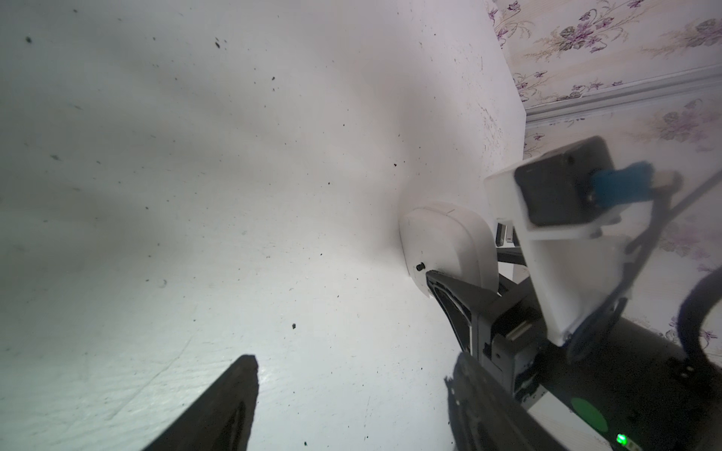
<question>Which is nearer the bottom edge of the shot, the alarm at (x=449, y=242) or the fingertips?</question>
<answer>the fingertips</answer>
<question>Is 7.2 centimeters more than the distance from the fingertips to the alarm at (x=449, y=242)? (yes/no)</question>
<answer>no</answer>
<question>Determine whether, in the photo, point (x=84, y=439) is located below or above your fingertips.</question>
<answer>below</answer>
